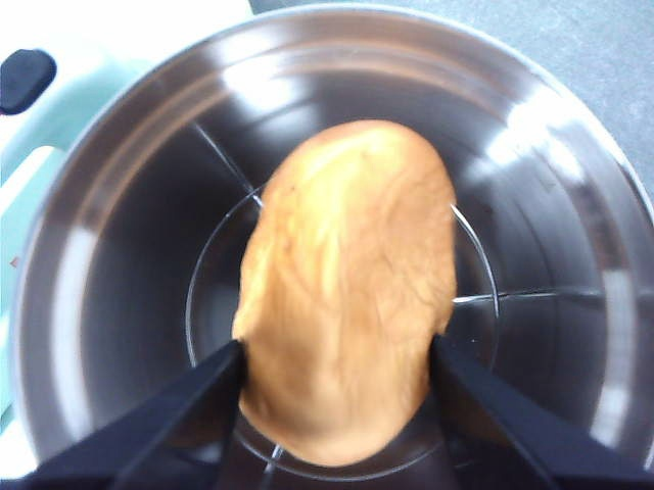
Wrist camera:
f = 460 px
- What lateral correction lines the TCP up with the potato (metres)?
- right 0.002 m
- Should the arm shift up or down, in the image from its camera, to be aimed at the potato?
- up
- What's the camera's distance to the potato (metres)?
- about 0.102 m
